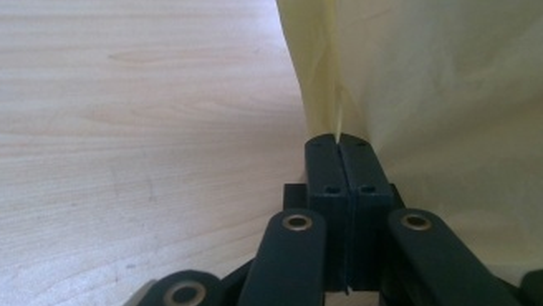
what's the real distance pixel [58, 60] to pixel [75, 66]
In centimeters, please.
It comes to 1.3cm.
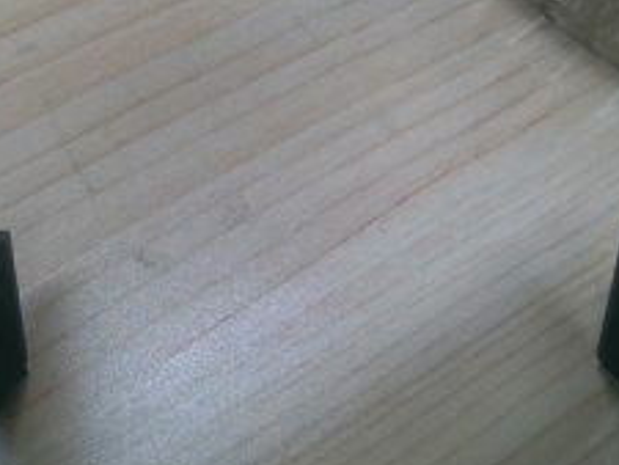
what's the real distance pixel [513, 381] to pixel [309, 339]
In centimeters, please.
It comes to 3.3cm.
